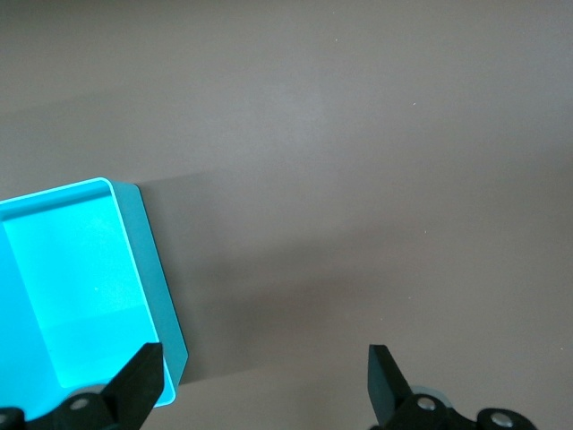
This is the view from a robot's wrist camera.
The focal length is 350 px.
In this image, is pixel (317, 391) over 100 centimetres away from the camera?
no
